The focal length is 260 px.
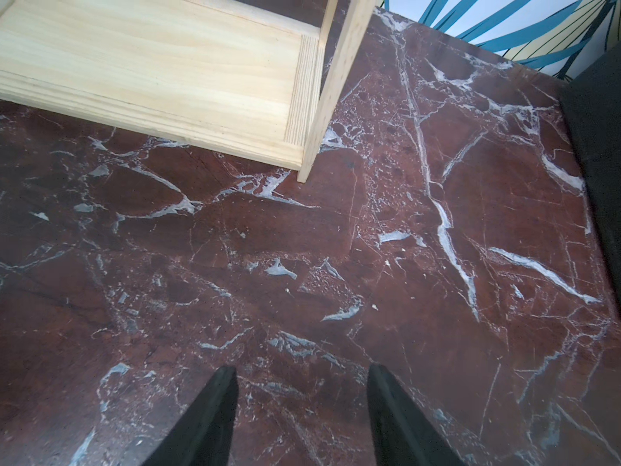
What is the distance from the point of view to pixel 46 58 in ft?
0.681

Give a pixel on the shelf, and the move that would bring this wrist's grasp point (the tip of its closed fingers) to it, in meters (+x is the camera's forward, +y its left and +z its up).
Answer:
(137, 61), offset (0.134, 0.154, 0.195)

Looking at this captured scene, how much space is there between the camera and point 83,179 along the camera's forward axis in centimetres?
20.3

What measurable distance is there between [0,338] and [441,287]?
12.92 inches

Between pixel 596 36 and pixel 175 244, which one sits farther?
pixel 596 36

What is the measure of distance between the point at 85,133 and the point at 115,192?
6.1 centimetres

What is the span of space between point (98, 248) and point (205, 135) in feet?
0.375

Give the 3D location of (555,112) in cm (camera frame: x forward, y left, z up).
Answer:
(39.6, -36.0, 16.5)

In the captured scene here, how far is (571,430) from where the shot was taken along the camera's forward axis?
22.9 cm

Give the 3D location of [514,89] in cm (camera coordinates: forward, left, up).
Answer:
(39.4, -30.0, 19.7)

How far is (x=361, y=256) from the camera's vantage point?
0.238 m

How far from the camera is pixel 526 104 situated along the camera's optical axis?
38.7 cm

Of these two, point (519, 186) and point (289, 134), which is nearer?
point (289, 134)

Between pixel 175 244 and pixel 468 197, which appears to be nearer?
pixel 175 244

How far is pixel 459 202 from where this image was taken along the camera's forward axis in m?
0.289

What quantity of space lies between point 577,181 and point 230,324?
17.75 inches

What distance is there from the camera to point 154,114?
0.696 feet

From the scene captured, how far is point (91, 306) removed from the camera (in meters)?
0.175
